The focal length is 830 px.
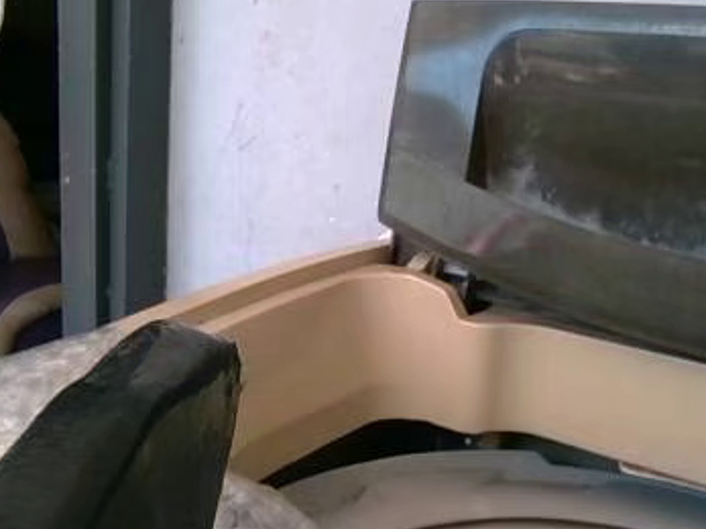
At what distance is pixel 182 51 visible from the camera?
785 mm

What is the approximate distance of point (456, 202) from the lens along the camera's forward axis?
1.468 feet

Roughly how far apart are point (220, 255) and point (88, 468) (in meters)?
0.751

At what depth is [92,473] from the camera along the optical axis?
0.068 meters

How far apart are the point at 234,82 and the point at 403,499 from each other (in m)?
0.474

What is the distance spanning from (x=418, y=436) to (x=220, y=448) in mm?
374

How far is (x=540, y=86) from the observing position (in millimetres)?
424

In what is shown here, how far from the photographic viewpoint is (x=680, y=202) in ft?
1.292

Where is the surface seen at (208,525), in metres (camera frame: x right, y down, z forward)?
(-0.017, 0.031, 0.098)

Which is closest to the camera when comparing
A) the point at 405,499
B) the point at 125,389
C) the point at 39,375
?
the point at 125,389

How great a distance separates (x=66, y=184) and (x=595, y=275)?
559 millimetres

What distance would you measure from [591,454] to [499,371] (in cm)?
6.5

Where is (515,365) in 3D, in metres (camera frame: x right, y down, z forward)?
(0.085, 0.053, 0.424)

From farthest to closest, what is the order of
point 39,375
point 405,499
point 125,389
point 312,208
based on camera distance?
point 312,208, point 405,499, point 39,375, point 125,389

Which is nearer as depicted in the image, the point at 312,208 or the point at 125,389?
the point at 125,389

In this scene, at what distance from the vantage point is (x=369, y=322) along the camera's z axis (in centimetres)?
45.5

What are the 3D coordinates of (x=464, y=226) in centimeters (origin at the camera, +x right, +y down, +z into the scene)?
(6.1, -2.0, 44.4)

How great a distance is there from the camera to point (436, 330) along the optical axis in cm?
44.6

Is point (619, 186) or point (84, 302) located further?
point (84, 302)

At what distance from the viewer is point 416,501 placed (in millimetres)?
397

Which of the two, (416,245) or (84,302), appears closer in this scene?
(416,245)

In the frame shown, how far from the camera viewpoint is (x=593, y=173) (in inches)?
16.31

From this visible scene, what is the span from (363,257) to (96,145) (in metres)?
0.405
